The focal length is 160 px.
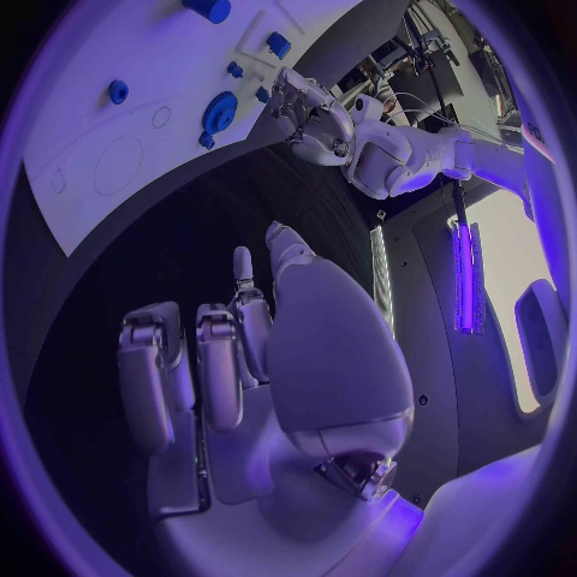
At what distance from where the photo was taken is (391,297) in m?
1.568

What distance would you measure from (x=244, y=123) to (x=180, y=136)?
162mm

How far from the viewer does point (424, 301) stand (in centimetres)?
123.8

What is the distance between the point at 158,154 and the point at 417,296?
6.349 ft

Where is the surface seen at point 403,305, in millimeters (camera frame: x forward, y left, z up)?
(1408, -1227, -144)

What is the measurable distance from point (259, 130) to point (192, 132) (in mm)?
261

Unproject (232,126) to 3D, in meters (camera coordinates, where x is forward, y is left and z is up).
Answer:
(0.241, 0.100, 0.248)

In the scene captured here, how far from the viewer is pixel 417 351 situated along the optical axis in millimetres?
1070

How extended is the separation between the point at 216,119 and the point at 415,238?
2.418 metres

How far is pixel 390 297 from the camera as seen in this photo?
1582 mm

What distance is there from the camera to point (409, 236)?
5.925 ft

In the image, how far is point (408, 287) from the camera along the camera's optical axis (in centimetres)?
145.8

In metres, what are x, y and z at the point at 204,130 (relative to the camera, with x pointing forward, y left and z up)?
(0.187, 0.124, 0.197)

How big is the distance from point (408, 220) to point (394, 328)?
60.40 inches

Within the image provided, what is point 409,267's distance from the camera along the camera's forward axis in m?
1.576

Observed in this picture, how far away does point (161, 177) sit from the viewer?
18.5 cm

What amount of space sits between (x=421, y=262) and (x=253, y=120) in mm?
2038

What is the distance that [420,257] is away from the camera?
1514mm
